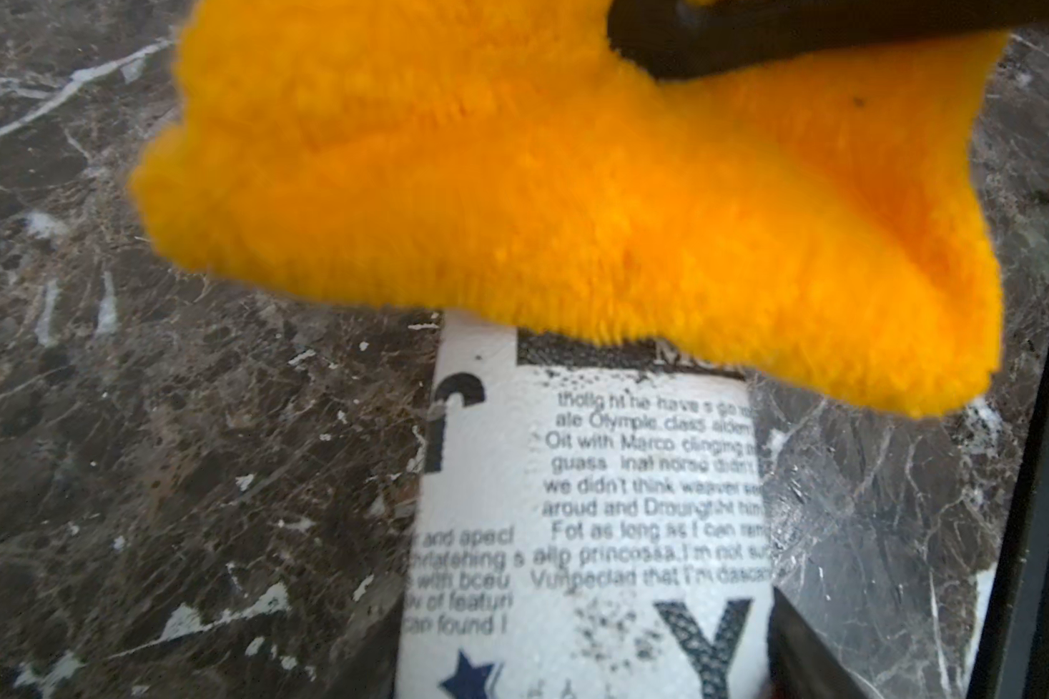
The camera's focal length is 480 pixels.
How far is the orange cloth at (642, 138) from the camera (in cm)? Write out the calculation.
Real size ≈ 10.5 cm
Opposite edges: (178, 48), (976, 203)
Apparent size = sqrt((976 - 178)^2 + (203 - 48)^2) = 813 px
Distance = focal length * real size / apparent size = 480 * 10.5 / 813 = 6.2 cm
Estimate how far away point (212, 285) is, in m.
0.171
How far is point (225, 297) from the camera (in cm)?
17.0
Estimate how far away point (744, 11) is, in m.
0.076
